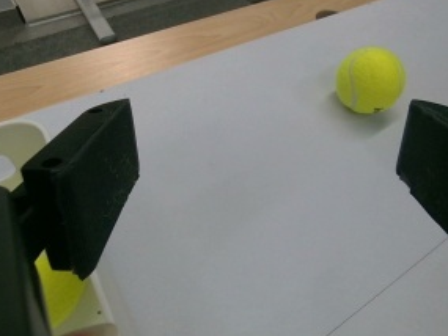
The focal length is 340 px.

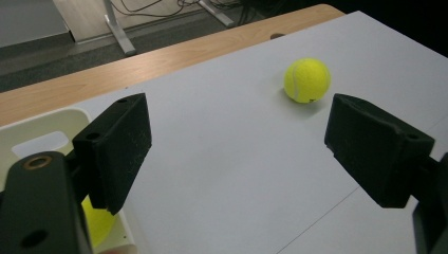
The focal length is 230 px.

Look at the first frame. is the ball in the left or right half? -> Right
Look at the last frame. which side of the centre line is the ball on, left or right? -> Right
